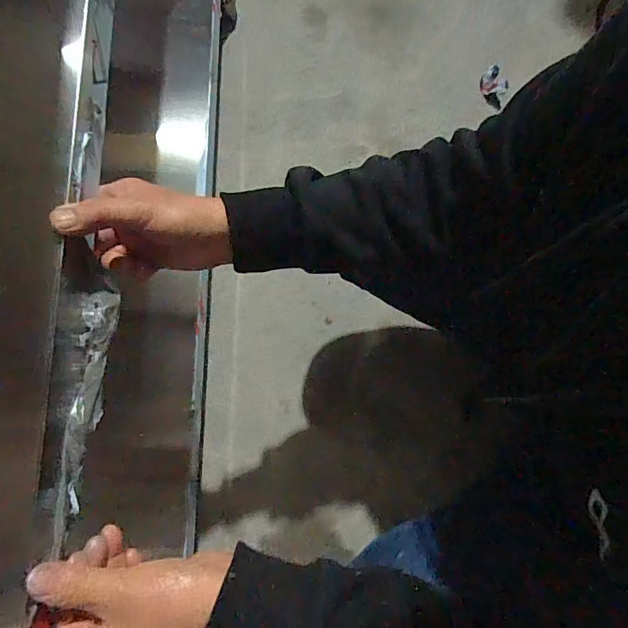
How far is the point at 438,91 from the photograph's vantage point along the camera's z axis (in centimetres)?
84.0

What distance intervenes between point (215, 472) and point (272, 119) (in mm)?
631

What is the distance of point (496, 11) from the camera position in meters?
0.893

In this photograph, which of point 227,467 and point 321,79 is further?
point 321,79

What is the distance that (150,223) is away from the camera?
0.298 meters

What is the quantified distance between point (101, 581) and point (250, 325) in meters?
0.507

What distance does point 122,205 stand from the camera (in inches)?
11.54

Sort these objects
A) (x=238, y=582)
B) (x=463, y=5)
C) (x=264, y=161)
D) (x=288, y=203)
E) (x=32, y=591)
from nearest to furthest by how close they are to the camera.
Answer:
(x=32, y=591) < (x=288, y=203) < (x=238, y=582) < (x=264, y=161) < (x=463, y=5)

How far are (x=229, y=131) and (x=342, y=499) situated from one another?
65.9 cm

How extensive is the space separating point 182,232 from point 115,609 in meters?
0.242

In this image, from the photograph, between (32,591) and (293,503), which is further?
(293,503)

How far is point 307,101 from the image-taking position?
82.3 centimetres

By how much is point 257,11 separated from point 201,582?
96.2 cm

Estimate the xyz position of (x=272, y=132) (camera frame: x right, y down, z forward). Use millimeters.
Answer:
(-77, -337, 802)

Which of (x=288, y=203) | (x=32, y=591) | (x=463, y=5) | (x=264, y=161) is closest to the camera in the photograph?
(x=32, y=591)

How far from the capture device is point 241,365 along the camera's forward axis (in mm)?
735

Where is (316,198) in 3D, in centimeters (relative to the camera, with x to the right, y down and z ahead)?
(0.2, -9.5, 35.7)

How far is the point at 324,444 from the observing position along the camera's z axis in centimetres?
69.9

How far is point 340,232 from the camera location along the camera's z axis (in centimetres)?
37.3

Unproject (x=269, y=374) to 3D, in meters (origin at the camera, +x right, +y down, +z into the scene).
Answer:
(-0.075, 0.102, 0.730)

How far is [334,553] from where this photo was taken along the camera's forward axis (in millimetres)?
652

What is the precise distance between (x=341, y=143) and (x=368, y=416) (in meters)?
0.493

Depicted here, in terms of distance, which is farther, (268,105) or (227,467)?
(268,105)
